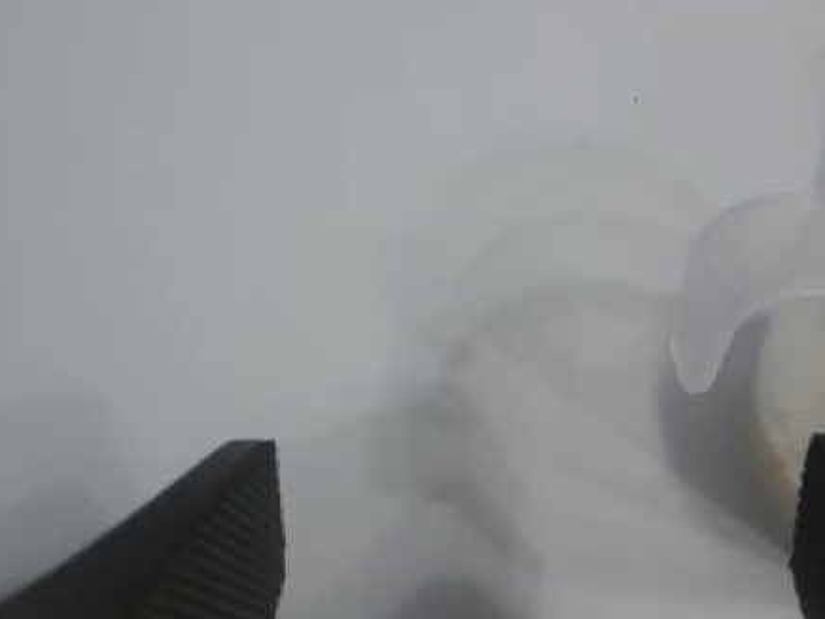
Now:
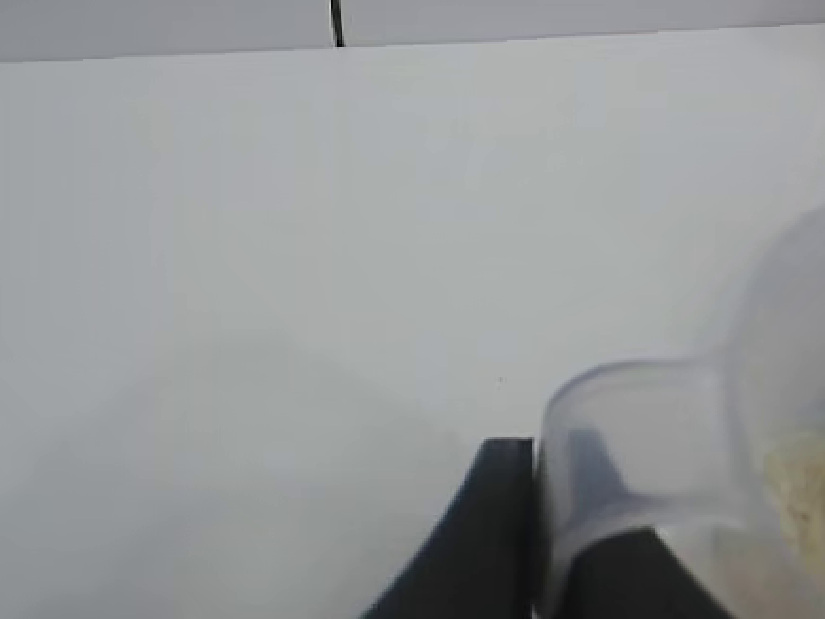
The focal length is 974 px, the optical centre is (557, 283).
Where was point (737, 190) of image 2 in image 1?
out of view
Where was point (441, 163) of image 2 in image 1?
out of view
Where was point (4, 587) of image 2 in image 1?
[147, 237]
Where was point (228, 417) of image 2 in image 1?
[354, 113]
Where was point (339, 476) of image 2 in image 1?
[463, 173]
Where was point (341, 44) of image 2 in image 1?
out of view
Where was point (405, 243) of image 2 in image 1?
out of view
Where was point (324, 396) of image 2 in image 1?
[448, 104]
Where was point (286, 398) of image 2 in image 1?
[411, 102]
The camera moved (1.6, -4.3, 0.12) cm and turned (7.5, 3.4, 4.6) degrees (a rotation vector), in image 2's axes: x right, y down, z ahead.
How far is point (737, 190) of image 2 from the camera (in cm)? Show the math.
Same point in image 1: out of view, so can't triangulate
Depth by eye ≈ 35.7 cm
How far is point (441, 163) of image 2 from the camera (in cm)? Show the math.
Same point in image 1: out of view, so can't triangulate
Depth by eye ≈ 35.8 cm
